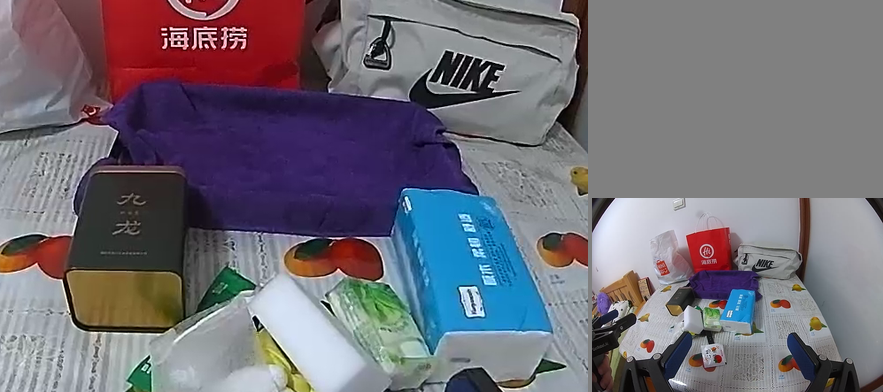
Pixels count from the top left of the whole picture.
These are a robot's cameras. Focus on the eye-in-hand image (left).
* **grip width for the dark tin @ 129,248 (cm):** 8
